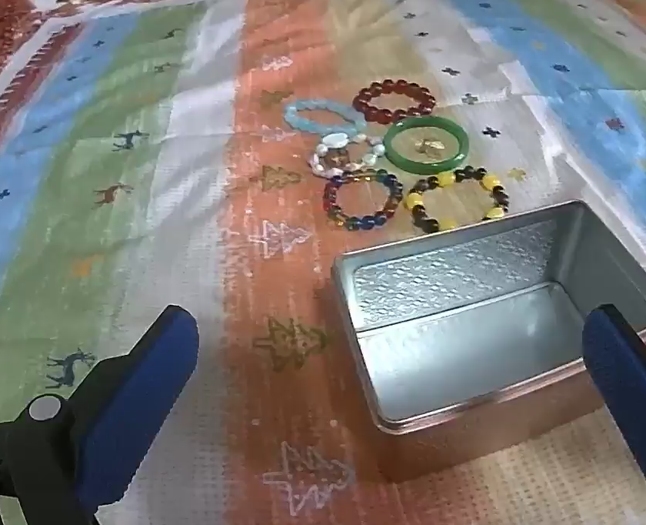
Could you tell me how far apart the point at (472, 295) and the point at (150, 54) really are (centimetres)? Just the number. 50.8
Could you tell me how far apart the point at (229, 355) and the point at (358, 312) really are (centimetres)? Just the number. 7.7
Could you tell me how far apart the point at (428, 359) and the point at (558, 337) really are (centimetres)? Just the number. 7.8
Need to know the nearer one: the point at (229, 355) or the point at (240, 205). point at (229, 355)
